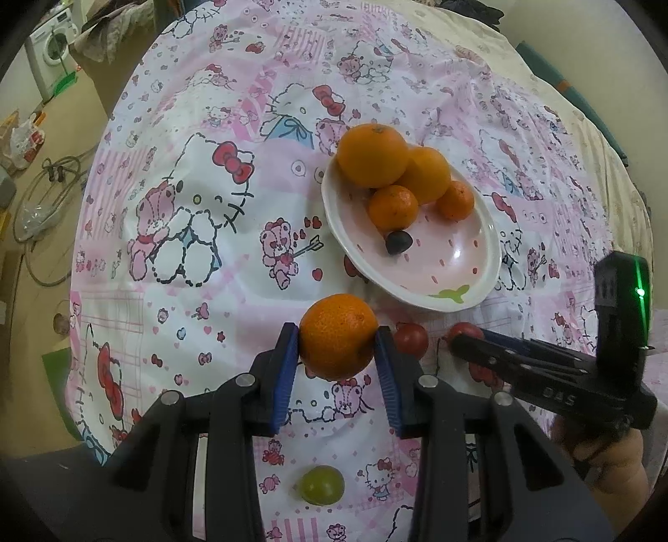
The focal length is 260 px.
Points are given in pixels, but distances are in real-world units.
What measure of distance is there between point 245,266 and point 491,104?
528mm

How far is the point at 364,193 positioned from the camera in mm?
236

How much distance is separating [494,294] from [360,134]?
0.668ft

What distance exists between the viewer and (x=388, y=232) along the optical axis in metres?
0.22

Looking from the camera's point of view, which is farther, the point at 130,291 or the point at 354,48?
the point at 354,48

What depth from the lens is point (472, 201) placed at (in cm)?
24.3

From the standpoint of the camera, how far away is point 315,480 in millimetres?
126

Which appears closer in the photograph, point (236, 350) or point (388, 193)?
point (236, 350)

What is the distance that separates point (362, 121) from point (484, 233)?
0.628 feet

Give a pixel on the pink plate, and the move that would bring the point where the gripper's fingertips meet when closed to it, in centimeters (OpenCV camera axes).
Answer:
(476, 287), offset (13.2, -1.6, 8.5)

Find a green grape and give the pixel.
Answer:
(321, 485)

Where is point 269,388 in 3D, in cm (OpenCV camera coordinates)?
(-2.2, 4.0, 7.6)

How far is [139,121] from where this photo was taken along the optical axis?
197 mm

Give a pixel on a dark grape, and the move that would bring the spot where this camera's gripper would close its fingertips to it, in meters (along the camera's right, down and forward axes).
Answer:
(398,242), offset (0.053, -0.056, 0.083)

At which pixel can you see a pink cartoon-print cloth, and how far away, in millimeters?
(201, 199), 178 millimeters

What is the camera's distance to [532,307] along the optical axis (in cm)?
24.4

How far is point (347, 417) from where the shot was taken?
164mm

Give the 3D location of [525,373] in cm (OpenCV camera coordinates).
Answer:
(10.5, 5.9, 10.5)

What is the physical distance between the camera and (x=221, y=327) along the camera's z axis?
158mm

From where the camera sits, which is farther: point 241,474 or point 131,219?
point 131,219

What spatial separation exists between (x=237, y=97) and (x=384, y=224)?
21.5 cm
